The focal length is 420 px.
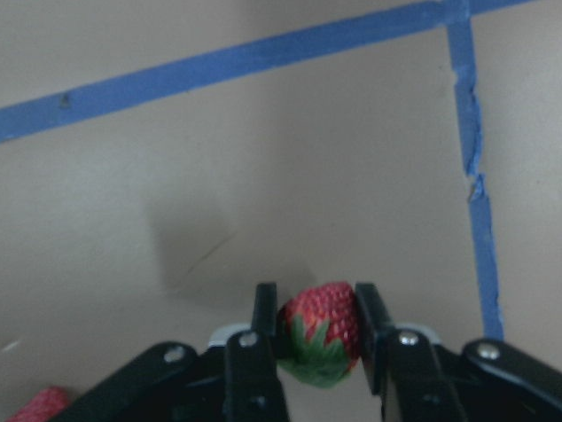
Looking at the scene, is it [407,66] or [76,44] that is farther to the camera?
[407,66]

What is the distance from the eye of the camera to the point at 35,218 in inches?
5.46

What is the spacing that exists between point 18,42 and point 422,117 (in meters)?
0.136

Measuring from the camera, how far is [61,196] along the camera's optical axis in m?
0.138

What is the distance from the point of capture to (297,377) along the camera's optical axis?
140 mm

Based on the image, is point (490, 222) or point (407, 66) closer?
point (407, 66)

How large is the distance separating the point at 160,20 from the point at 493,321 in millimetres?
181

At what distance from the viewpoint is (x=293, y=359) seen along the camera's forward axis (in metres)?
0.136

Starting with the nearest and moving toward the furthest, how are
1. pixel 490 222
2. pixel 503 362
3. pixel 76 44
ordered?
1. pixel 503 362
2. pixel 76 44
3. pixel 490 222

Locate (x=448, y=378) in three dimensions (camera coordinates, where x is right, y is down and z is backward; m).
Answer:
(0.039, 0.039, -0.096)

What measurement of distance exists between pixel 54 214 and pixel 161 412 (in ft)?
0.253

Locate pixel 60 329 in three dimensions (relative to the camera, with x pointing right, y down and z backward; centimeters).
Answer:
(-7.9, 4.3, -15.0)

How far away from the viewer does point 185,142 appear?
0.141 m

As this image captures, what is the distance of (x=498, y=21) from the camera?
151mm

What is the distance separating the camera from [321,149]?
5.92 inches

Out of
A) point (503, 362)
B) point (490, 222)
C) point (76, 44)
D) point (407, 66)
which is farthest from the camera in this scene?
point (490, 222)

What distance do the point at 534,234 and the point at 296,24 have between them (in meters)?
0.134

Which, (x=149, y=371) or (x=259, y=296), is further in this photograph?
(x=259, y=296)

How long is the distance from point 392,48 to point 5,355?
0.576 feet

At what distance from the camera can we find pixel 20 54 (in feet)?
0.413

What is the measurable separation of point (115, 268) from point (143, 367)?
5.5 cm

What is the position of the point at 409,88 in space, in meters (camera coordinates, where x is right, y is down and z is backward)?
(0.047, -0.045, -0.151)

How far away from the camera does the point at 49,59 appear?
0.418 ft
